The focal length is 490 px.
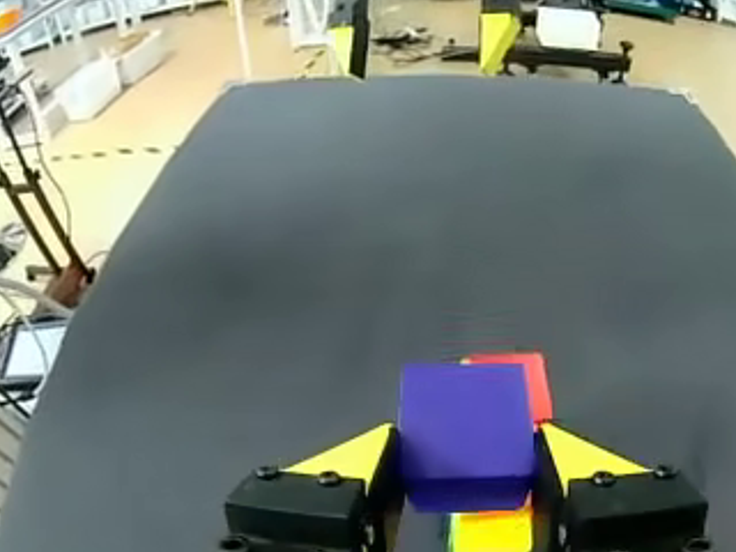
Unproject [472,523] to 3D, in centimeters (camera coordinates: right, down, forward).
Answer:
(3.6, 9.7, 17.0)

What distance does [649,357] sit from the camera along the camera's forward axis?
11.79 inches

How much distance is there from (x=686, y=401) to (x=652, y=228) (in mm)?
178

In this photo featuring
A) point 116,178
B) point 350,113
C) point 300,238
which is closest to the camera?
point 300,238

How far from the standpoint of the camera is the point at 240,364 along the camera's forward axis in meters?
0.343

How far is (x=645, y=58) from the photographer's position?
93.25 inches

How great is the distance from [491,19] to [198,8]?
4.502 metres

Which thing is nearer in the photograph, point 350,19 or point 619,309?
point 350,19

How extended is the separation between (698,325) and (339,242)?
11.87 inches

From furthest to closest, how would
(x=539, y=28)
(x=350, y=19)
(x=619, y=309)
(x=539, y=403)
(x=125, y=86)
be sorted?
1. (x=125, y=86)
2. (x=539, y=28)
3. (x=619, y=309)
4. (x=350, y=19)
5. (x=539, y=403)

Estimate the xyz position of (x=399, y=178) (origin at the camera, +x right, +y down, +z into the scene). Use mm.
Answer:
(29, -95, 468)

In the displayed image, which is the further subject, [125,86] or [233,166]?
[125,86]

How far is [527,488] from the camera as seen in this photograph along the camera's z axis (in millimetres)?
95

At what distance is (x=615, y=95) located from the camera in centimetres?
55.3

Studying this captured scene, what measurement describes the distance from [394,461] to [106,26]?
17.272ft

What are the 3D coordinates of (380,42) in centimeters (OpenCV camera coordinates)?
(2.2, -139.0, 269.0)

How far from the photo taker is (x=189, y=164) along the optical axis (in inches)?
20.89

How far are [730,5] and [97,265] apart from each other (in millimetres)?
4918

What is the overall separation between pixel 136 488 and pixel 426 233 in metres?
0.307

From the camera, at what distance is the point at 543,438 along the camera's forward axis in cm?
9.0

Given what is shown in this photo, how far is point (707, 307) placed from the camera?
1.042 feet

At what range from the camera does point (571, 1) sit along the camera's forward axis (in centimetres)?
203.4

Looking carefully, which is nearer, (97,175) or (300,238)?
(300,238)
